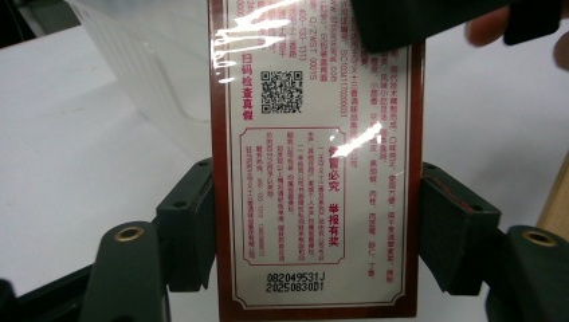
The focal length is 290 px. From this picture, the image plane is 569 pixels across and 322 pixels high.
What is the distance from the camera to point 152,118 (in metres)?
0.227

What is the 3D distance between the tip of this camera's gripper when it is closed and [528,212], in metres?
0.152

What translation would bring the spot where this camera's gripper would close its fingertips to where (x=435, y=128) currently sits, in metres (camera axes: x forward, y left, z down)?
(0.112, -0.108, -0.033)

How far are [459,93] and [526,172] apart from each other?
91mm

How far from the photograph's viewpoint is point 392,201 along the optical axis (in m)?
0.075

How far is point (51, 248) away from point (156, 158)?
8.0 cm

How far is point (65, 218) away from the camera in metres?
0.180

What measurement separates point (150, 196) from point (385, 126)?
0.165m

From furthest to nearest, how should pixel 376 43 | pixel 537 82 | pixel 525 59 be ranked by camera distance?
1. pixel 525 59
2. pixel 537 82
3. pixel 376 43

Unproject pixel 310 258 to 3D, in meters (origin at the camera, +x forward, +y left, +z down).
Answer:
(0.077, -0.007, 0.026)

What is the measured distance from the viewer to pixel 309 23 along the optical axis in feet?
0.229

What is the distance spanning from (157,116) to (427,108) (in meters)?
0.212

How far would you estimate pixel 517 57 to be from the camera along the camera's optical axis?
295mm

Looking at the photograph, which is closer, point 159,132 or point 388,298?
point 388,298

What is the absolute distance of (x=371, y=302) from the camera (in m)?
0.079

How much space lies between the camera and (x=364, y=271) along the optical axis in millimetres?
77

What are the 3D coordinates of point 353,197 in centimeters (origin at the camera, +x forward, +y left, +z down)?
(7.4, -1.8, 0.9)

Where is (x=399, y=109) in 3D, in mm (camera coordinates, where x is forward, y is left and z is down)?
(72, -28, -13)

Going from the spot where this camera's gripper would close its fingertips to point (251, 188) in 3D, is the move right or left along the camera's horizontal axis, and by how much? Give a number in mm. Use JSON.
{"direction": "left", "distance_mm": 18}

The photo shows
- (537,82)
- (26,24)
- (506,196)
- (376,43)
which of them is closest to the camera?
(376,43)

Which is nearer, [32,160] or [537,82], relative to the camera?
[32,160]

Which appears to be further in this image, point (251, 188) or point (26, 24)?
point (26, 24)

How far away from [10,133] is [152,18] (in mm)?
149

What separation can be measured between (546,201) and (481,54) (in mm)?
187

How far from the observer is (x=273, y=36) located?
70 millimetres

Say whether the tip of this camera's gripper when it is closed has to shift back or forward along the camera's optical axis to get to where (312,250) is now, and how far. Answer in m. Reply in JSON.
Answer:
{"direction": "back", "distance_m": 0.037}

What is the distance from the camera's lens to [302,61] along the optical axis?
70mm
